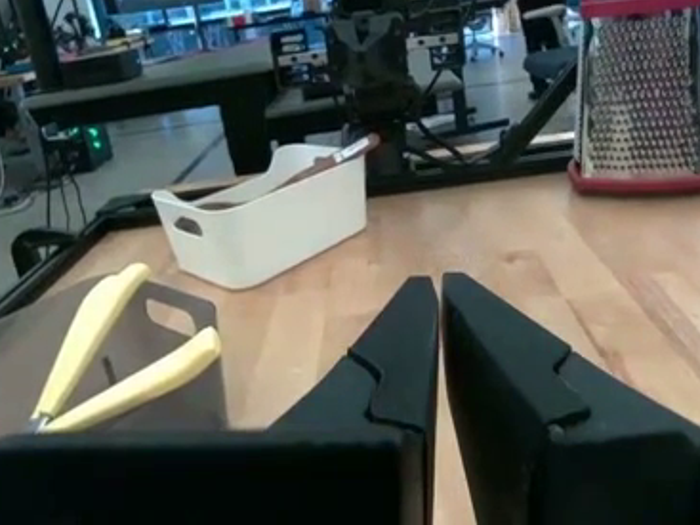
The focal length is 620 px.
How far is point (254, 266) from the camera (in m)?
0.564
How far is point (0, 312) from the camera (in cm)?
56.4
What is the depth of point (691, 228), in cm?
55.4
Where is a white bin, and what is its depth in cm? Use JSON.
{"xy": [260, 237], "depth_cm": 56.3}
